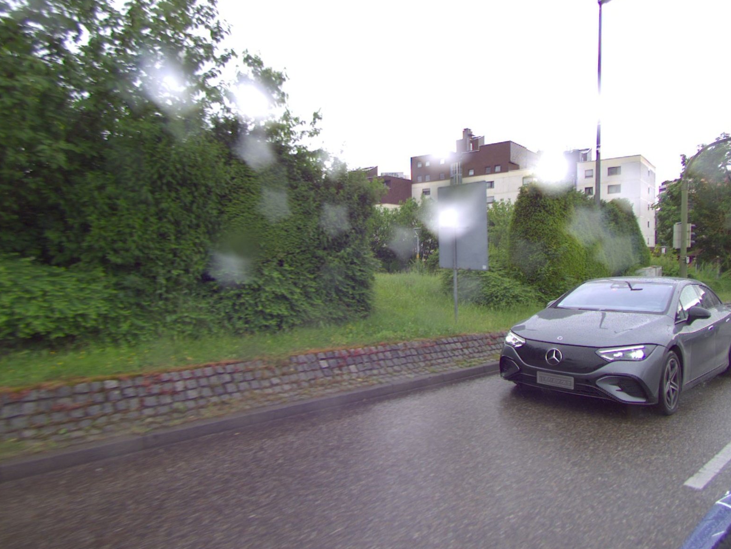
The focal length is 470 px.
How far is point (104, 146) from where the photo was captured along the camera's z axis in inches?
243

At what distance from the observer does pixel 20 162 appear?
239 inches

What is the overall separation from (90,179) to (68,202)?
1.43ft

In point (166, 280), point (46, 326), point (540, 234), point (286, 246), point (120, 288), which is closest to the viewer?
point (46, 326)

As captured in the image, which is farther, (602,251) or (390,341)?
(602,251)

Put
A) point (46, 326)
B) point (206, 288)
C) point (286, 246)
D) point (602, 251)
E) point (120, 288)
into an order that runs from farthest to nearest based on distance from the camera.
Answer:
1. point (602, 251)
2. point (286, 246)
3. point (206, 288)
4. point (120, 288)
5. point (46, 326)

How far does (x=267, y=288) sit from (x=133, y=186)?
89.6 inches

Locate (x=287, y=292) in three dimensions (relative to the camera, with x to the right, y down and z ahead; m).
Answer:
(-1.25, 0.27, 7.44)

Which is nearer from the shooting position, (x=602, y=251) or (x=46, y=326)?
(x=46, y=326)

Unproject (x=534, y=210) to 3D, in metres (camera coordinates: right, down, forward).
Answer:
(4.46, -1.64, 12.37)

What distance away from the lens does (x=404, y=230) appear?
6610cm

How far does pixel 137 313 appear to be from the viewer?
20.3ft

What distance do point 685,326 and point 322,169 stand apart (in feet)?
19.9

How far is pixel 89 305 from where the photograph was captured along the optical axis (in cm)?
551

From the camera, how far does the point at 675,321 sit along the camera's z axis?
552cm

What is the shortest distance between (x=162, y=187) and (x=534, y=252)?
9.22 m

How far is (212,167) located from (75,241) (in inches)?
81.5

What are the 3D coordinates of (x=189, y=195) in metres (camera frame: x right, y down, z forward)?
(-2.50, -1.08, 6.56)

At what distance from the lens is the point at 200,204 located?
677cm

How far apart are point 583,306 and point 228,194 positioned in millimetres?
5416

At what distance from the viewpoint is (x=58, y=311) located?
5.32m

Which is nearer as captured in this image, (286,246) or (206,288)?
(206,288)

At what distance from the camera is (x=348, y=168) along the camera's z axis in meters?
8.86
